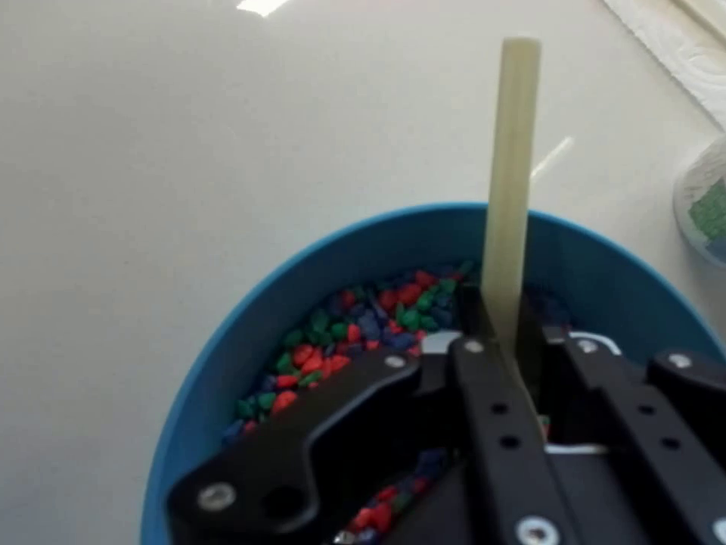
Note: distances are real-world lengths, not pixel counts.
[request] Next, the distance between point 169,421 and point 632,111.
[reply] 9.2 inches or so.
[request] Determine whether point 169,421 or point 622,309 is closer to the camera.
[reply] Point 169,421 is closest.
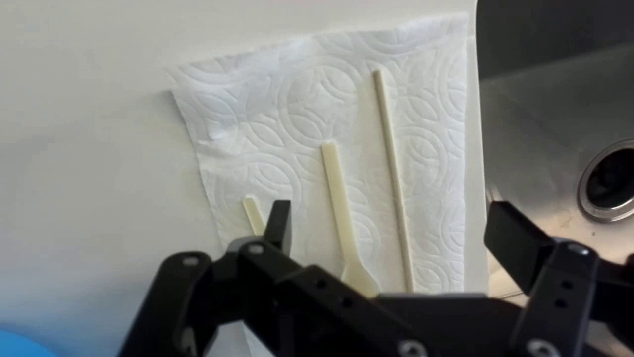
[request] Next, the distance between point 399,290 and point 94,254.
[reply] 9.0 inches or so.
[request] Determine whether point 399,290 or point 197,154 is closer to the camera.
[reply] Point 197,154 is closest.
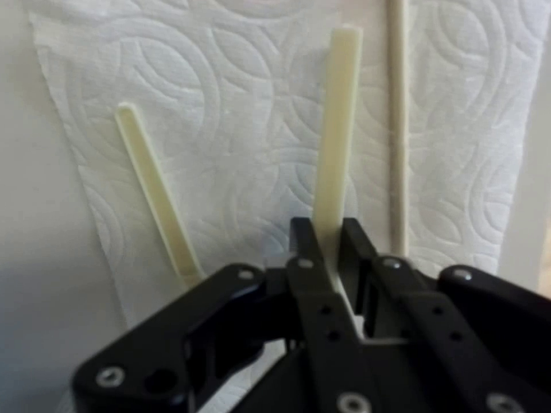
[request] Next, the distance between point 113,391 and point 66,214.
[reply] 4.9 inches or so.
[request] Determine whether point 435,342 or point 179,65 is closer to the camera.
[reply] Point 435,342 is closest.
